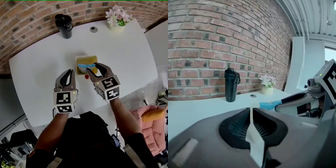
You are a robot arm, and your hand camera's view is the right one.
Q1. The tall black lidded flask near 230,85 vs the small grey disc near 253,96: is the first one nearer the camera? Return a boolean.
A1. True

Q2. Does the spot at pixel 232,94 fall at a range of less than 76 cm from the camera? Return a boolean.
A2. True

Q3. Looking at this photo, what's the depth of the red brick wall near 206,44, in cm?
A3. Measured from the camera, the red brick wall near 206,44 is 21.3 cm away.

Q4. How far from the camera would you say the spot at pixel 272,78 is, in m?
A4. The distance between the lens and the spot at pixel 272,78 is 0.516 m.

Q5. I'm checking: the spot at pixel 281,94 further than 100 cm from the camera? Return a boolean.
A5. False

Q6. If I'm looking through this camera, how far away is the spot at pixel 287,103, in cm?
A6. The spot at pixel 287,103 lies at roughly 11.4 cm from the camera.

